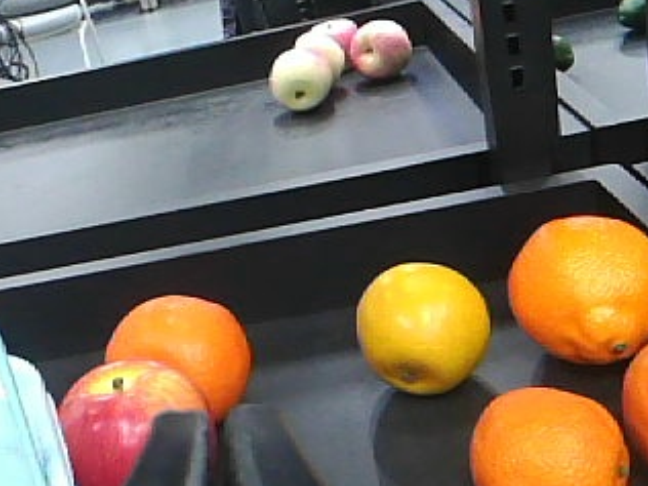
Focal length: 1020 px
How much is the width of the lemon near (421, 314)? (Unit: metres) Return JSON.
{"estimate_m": 0.08}
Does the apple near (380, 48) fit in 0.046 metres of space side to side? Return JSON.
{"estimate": false}
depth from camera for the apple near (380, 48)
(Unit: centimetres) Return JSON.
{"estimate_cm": 136}
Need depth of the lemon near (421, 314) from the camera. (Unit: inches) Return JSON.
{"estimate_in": 24}
